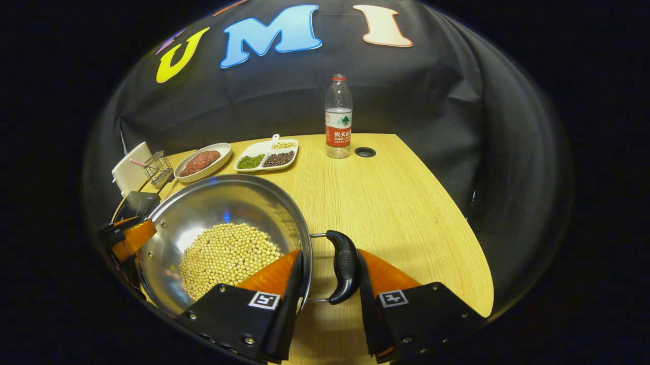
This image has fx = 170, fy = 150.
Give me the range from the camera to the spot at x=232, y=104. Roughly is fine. 44 cm
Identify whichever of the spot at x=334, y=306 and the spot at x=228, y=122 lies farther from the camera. the spot at x=228, y=122
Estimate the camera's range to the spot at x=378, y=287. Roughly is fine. 8 cm
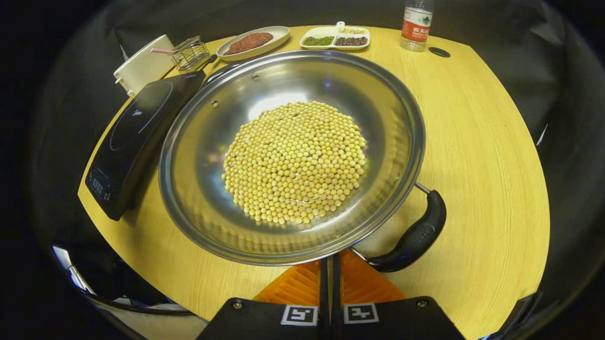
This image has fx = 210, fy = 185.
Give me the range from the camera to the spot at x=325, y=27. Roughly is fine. 42 cm
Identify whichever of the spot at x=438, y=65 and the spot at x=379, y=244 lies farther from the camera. the spot at x=438, y=65
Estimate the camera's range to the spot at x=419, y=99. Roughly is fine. 26 cm
